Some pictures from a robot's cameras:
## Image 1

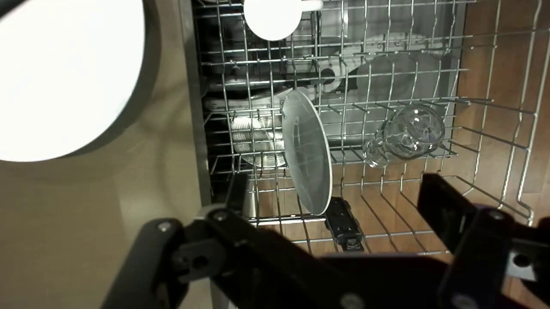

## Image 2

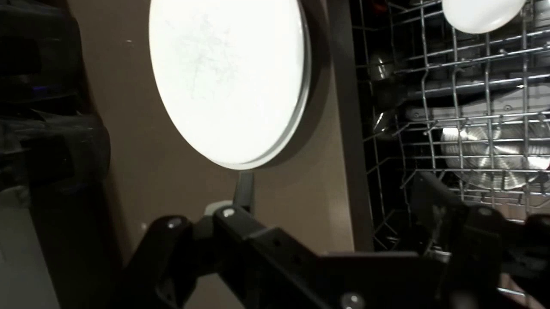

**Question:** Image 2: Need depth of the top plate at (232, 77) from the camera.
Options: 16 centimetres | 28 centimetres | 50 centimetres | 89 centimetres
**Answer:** 28 centimetres

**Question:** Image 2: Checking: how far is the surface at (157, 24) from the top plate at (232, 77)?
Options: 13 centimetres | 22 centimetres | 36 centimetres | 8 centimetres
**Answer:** 13 centimetres

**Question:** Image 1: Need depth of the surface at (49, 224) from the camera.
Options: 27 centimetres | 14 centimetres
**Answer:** 27 centimetres

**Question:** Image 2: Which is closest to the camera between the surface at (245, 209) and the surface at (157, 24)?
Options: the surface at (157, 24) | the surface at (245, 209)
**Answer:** the surface at (245, 209)

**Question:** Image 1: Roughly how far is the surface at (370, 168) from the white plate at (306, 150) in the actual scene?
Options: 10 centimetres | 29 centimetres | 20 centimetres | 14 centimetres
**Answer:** 20 centimetres

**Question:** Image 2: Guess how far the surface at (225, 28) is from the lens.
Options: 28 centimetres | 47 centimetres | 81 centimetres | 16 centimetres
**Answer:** 28 centimetres

